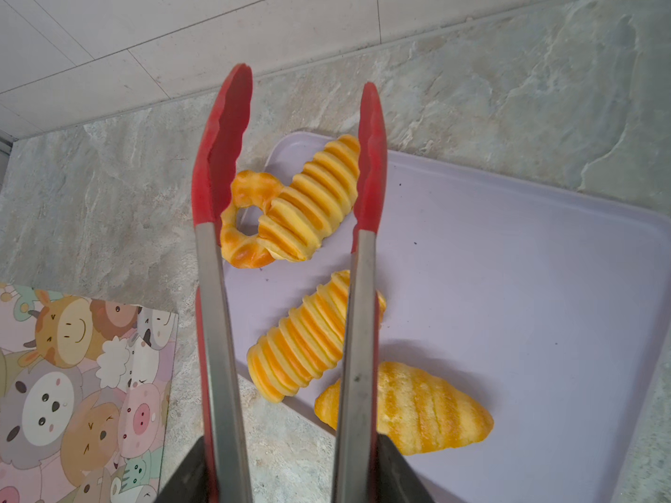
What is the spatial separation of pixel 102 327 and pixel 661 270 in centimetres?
47.6

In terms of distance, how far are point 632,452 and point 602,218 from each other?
0.17 metres

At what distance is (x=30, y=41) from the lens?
400 mm

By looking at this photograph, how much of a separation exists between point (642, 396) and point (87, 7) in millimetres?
660

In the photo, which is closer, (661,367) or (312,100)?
(661,367)

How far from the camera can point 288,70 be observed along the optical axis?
44.1 cm

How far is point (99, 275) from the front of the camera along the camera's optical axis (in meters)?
0.41

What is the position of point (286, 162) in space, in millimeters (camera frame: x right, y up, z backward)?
(-63, 99, -388)

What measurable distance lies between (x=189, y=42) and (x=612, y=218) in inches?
19.69

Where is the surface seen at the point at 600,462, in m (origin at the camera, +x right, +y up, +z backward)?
(0.195, -0.149, -0.258)

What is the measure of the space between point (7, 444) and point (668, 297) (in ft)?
1.64

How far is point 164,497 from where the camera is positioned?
0.06 metres

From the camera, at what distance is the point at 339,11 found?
0.40 metres

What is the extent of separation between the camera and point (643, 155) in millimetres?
316

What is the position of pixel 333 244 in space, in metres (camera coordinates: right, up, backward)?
(-0.005, 0.005, -0.349)

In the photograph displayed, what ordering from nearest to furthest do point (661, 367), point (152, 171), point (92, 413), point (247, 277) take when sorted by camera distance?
point (92, 413) < point (661, 367) < point (247, 277) < point (152, 171)

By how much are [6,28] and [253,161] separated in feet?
1.21

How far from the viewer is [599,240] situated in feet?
0.99

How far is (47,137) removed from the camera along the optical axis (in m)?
0.52

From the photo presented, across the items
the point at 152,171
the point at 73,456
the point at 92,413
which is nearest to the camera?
the point at 73,456

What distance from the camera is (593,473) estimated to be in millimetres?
257

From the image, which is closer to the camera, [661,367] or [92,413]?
[92,413]

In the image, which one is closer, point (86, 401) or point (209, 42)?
point (86, 401)
